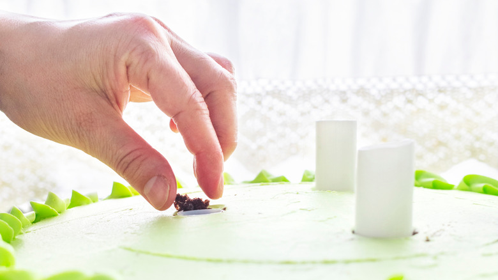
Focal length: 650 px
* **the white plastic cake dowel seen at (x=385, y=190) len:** 0.043 m.
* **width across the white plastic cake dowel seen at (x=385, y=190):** 0.026 m.
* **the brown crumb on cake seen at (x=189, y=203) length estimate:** 0.020 m.
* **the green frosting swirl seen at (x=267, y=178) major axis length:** 0.033 m.
